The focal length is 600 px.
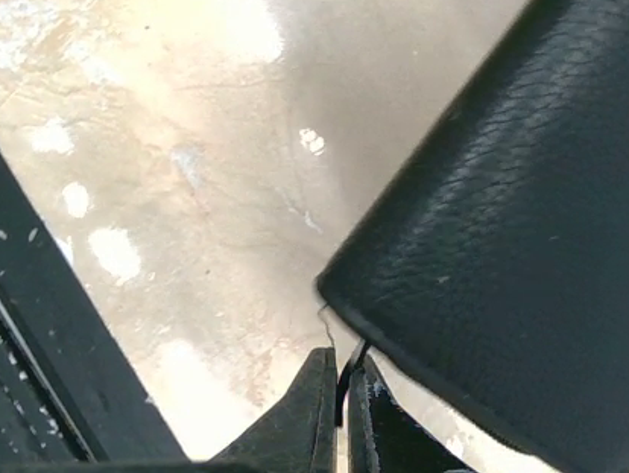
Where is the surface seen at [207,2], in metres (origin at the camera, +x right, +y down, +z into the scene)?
(-0.049, -0.107, 0.288)

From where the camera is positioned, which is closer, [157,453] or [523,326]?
[523,326]

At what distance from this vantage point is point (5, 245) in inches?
10.87

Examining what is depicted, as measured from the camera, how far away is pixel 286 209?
11.03 inches

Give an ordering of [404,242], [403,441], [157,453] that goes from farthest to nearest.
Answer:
[157,453] → [404,242] → [403,441]

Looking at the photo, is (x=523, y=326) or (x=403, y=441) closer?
(x=403, y=441)

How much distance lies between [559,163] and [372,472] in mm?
68

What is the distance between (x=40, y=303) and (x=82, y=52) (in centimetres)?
11.5

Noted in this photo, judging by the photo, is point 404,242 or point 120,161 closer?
point 404,242

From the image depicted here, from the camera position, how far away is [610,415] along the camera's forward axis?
0.442ft

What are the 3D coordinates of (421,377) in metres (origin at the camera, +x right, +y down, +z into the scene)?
(0.022, 0.029, 0.118)

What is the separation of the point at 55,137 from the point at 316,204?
0.122m

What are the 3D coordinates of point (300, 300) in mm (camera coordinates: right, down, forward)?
(-6, 30, 276)

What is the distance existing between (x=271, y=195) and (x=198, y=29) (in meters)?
0.083

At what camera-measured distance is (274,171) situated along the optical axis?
0.282m

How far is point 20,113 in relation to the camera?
11.08 inches

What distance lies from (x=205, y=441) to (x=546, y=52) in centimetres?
22.6

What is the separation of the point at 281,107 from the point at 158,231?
0.081 meters

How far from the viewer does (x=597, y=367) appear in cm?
12.8

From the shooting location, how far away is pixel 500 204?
109 millimetres

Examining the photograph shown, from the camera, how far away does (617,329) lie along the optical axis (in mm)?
126

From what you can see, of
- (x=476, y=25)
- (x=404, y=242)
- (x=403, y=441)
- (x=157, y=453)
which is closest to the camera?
(x=403, y=441)

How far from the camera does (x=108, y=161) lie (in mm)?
280
